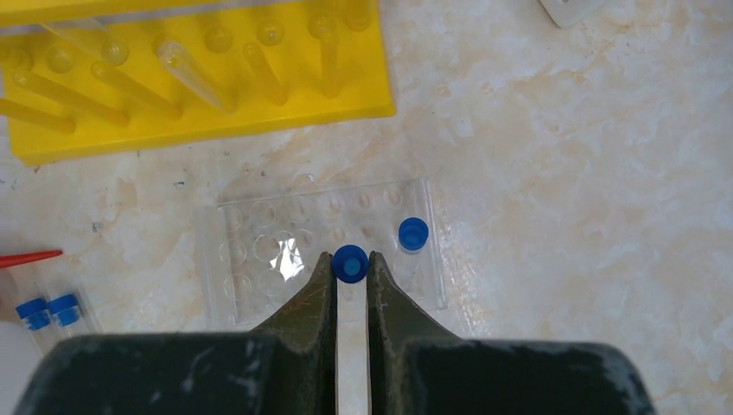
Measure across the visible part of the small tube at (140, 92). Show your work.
Actual size ~ 5.5 cm
Endpoints: (92, 66), (180, 114)
Size in the image = sqrt((180 - 92)**2 + (114 - 66)**2) = 100 px
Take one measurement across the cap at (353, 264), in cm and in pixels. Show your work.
Actual size ~ 1.3 cm
Endpoints: (332, 264), (367, 264)
Size in the image = 367 - 332 = 35 px
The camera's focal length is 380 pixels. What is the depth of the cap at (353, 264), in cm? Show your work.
Depth = focal length * actual size / size in the image = 380 * 1.3 / 35 = 14.1 cm
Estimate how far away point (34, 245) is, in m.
0.234
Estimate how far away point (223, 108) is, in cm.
21.6
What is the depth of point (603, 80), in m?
0.249
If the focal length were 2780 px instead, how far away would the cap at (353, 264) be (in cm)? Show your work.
Depth = focal length * actual size / size in the image = 2780 * 1.3 / 35 = 103.3 cm
